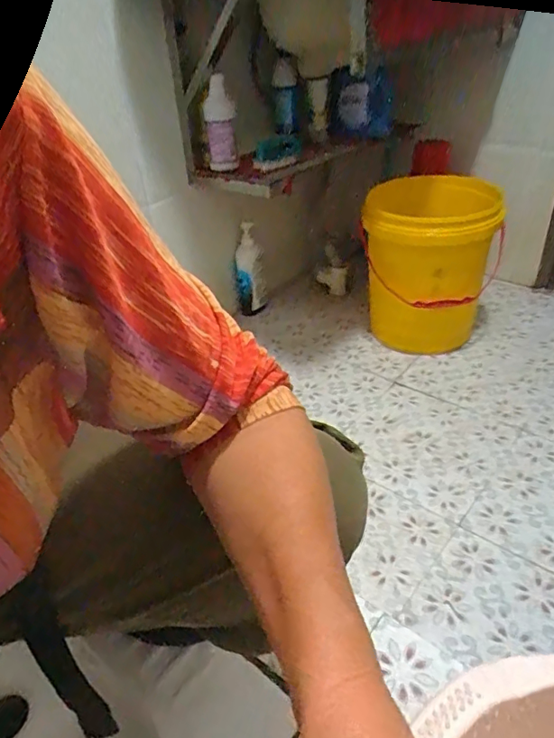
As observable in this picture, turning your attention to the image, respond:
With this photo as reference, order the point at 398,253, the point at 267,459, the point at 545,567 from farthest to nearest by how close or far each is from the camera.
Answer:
the point at 398,253
the point at 545,567
the point at 267,459

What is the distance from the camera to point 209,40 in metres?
1.091

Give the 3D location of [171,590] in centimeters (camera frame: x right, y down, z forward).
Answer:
(-8.1, 17.2, 40.4)

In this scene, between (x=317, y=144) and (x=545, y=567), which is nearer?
(x=545, y=567)

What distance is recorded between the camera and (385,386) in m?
1.266

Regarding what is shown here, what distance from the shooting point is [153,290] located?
0.256 meters

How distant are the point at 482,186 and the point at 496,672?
1.137 m

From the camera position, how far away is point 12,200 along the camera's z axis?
190 mm

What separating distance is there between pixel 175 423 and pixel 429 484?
0.801 metres

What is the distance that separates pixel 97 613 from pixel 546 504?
806 mm

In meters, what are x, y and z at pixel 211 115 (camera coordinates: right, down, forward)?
(-0.152, -0.591, 1.212)

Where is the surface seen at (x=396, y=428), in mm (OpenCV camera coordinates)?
(261, 129, 1135)

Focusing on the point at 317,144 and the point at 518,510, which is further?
the point at 317,144

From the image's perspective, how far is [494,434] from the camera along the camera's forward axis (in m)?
1.100

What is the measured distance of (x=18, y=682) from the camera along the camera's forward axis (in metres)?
0.758

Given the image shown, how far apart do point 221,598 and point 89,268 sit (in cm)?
28.0

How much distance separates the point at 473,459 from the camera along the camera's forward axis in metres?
1.032

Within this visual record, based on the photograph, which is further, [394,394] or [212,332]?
[394,394]

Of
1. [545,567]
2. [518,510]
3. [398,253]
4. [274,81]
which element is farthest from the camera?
[274,81]

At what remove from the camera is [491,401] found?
46.36 inches

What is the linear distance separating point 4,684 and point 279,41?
4.633 ft

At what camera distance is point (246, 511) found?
296 mm

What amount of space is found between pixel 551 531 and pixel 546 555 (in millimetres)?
53
